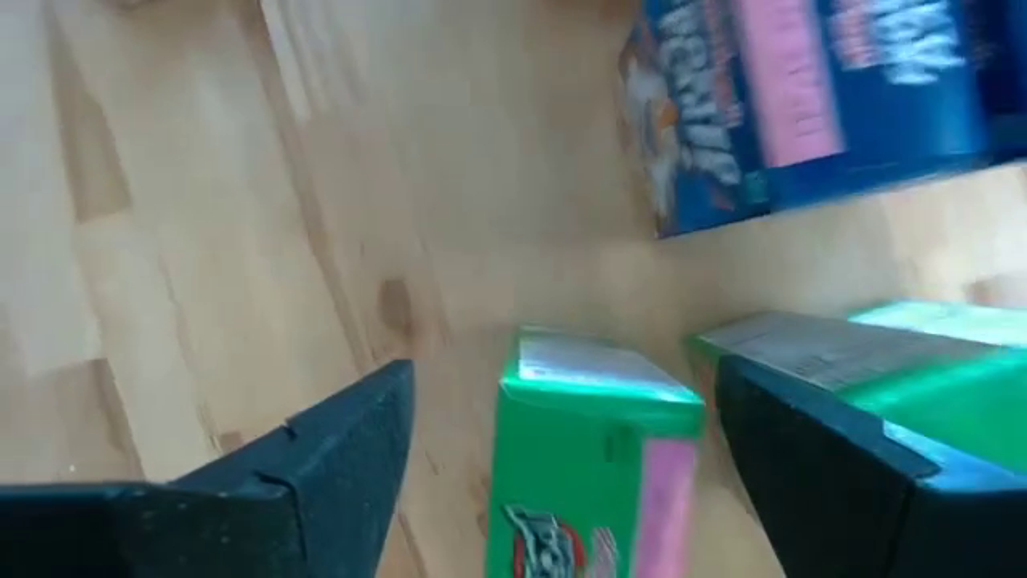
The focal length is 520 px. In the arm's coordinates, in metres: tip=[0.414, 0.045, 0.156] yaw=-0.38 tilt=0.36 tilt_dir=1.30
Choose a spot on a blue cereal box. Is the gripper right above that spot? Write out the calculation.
Blue cereal box: pixel (804, 98)
Spot straight below the gripper: (571, 380)
Offset right in the image ≈ 0.045 m
Offset up in the image ≈ 0.056 m
Image right, in the arm's axes = (cos(yaw), sin(yaw)) = (cos(-0.38), sin(-0.38)) = (0.929, -0.371)
Image up, in the arm's axes = (-sin(yaw), cos(yaw)) = (0.371, 0.929)
Move = offset right × image right + offset up × image up = 0.045 × (0.929, -0.371) + 0.056 × (0.371, 0.929) = (0.063, 0.035) m
Target = tip + move = (0.414, 0.045) + (0.063, 0.035) = (0.477, 0.080) m
Length of the move = √(0.063² + 0.035²) = 0.072 m
Lined up (within 0.02 m)? 0.072 ≥ 0.02, so no
